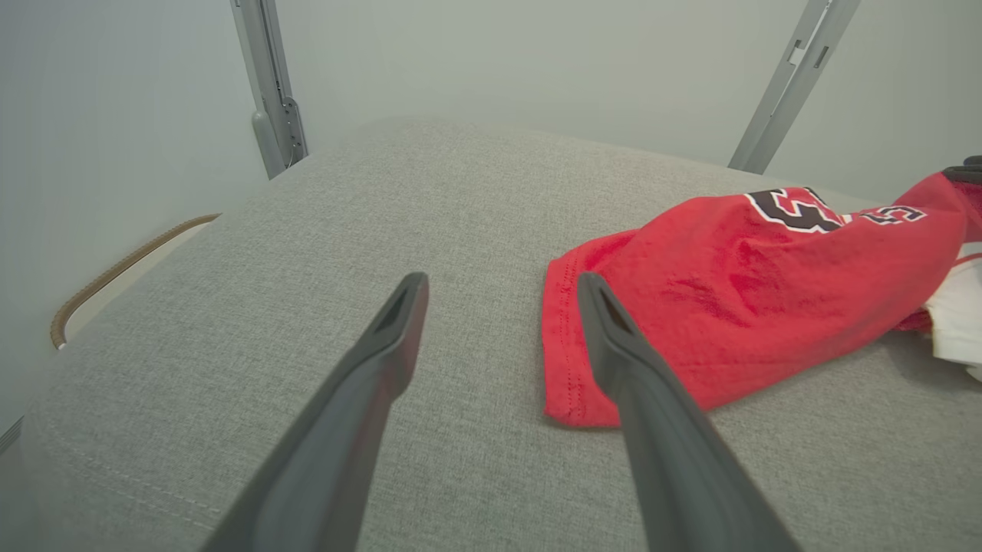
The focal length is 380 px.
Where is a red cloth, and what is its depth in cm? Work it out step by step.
Position in the image: (762, 282)
Edge pixels: (712, 198), (786, 377)
Size in pixels = sqrt((786 - 712)^2 + (377 - 198)^2) = 194 px
Actual size ≈ 11.6 cm
Distance = focal length * actual size / size in pixels = 380 * 11.6 / 194 = 22.7 cm
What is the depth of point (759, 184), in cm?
41.9
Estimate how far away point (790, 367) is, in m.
0.19
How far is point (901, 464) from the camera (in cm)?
18.2
